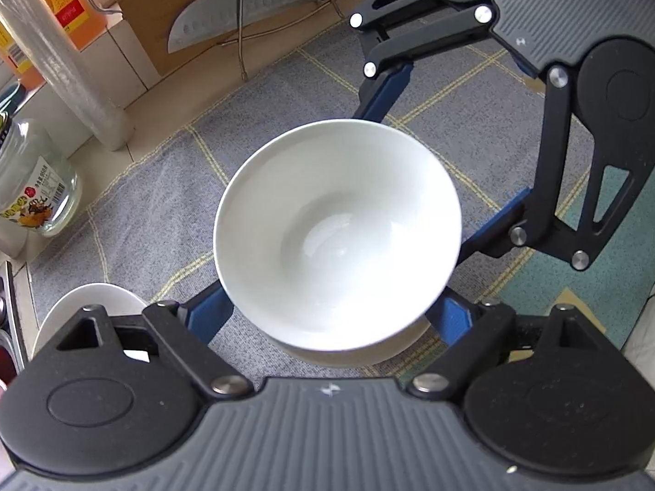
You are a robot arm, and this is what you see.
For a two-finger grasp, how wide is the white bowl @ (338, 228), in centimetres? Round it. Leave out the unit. 10
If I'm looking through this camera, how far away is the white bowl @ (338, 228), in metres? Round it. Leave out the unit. 0.17
